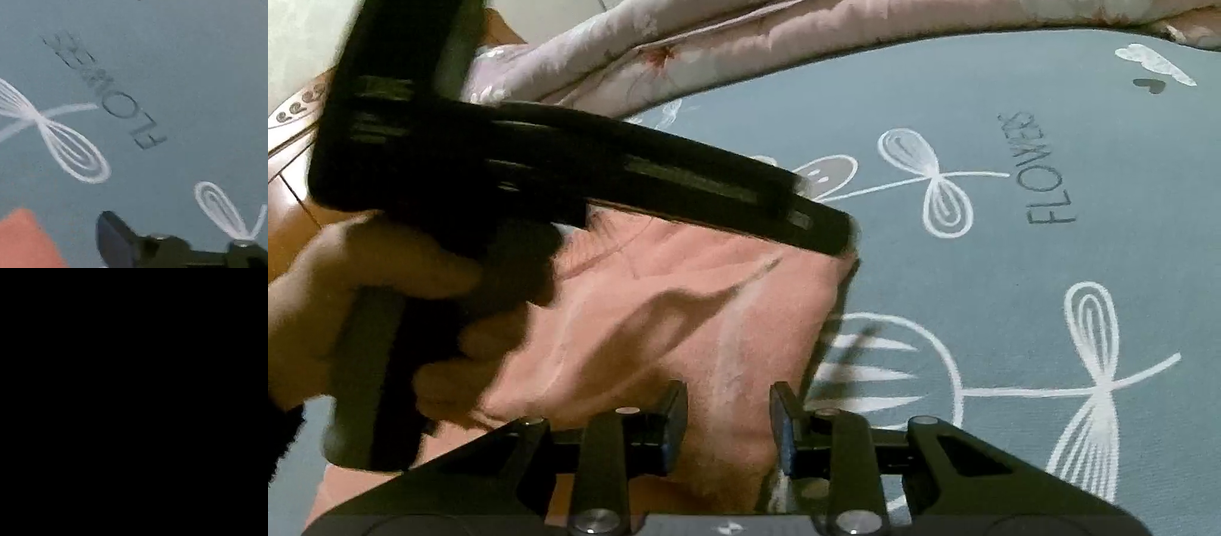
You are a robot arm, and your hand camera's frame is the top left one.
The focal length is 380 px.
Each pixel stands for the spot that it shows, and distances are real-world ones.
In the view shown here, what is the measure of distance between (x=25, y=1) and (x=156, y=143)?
203mm

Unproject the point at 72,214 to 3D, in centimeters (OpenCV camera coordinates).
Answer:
(-3.4, 4.6, 21.3)

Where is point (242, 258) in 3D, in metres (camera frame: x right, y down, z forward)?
(0.028, 0.030, 0.089)

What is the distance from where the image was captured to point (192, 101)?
0.329 m

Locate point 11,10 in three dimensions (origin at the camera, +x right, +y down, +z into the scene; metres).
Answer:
(-0.112, -0.119, 0.340)

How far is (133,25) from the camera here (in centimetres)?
38.9

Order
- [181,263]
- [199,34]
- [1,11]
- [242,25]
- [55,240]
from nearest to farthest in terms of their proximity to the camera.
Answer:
[181,263], [55,240], [1,11], [199,34], [242,25]

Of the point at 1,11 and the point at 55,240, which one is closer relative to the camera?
the point at 55,240

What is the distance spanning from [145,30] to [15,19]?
135 millimetres

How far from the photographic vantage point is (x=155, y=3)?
0.452 meters

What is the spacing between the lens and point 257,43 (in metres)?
0.475

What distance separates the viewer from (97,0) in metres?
0.406

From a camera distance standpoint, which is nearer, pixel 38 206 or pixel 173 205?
pixel 38 206

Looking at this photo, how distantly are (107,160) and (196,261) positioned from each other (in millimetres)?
160

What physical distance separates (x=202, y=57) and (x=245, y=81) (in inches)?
2.02

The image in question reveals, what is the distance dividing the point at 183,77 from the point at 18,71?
0.150 meters

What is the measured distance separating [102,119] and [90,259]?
0.108 metres

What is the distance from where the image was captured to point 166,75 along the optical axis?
34.2 centimetres

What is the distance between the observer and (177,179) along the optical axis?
10.15 inches

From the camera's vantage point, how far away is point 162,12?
1.432 feet

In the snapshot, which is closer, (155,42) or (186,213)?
(186,213)

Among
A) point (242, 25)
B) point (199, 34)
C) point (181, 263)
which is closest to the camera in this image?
point (181, 263)

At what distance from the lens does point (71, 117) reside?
0.266m
